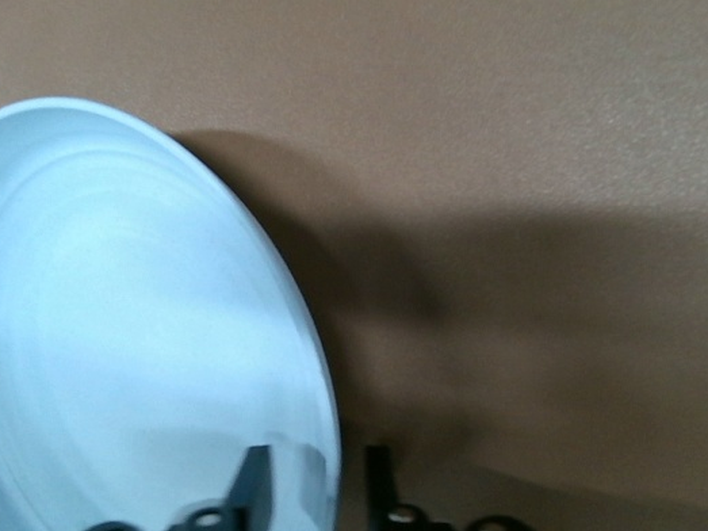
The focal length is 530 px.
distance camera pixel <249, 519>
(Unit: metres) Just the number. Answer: 0.126
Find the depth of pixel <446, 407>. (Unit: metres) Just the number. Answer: 0.152
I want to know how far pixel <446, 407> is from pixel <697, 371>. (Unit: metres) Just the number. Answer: 0.064
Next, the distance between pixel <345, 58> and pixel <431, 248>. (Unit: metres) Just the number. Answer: 0.061
